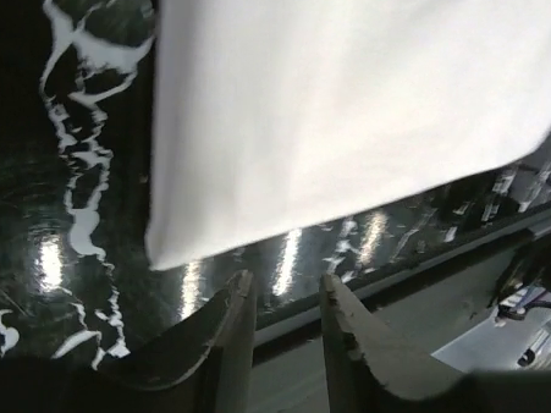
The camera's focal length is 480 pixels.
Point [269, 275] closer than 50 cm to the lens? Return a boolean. true
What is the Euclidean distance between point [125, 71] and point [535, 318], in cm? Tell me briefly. From point [125, 71] to point [535, 318] it is 75 cm.
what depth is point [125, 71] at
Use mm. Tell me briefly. Along the camera's viewing axis, point [125, 71] is 126 mm out.
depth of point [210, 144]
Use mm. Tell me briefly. The camera sees point [210, 144] at a depth of 146 mm.
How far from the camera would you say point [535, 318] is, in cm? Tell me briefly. Along the camera's viewing axis, point [535, 318] is 71 cm out.
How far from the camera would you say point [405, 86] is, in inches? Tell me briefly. The camera sees point [405, 86] at a depth of 7 in.
